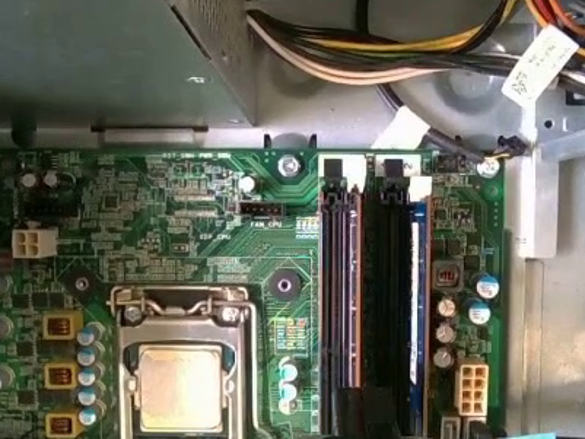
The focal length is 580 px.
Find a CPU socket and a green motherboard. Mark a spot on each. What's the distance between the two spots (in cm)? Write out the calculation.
CPU socket: at (188, 340), depth ≈ 21.0 cm
Green motherboard: at (16, 272), depth ≈ 21.2 cm
Difference in the image plane ≈ 6.9 cm
Depth difference = 21.2 - 21.0 = 0.2 cm
Total distance = sqrt(difference in the image plane^2 + depth difference^2) = sqrt(6.9^2 + 0.2^2) = 6.9 cm
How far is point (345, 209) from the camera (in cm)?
20.2
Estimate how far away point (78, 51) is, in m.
0.12
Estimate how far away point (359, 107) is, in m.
0.22
